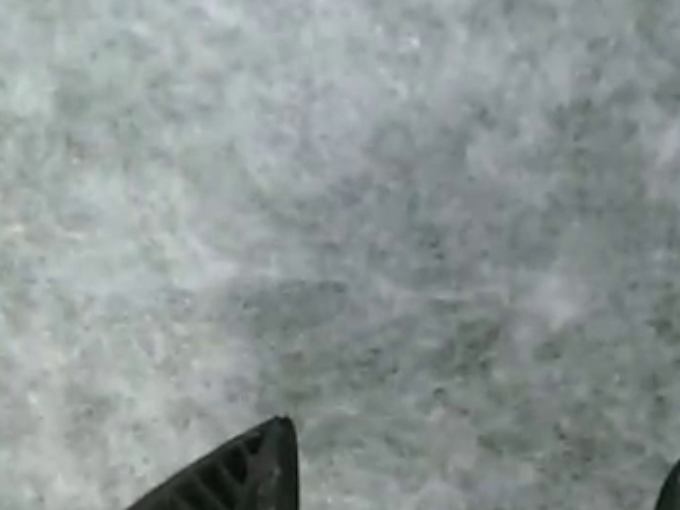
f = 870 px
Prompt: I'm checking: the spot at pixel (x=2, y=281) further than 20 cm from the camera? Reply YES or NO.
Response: NO

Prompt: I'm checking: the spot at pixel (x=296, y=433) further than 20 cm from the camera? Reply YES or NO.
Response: NO

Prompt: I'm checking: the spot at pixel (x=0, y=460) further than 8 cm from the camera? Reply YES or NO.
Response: YES

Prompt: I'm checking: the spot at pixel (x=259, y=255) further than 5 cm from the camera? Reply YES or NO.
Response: YES

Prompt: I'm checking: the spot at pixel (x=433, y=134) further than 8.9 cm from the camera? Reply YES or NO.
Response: YES

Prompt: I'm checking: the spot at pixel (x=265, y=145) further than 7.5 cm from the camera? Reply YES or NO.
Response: YES

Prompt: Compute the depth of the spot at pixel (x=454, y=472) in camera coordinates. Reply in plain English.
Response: By my estimate, the spot at pixel (x=454, y=472) is 12.6 cm from the camera.

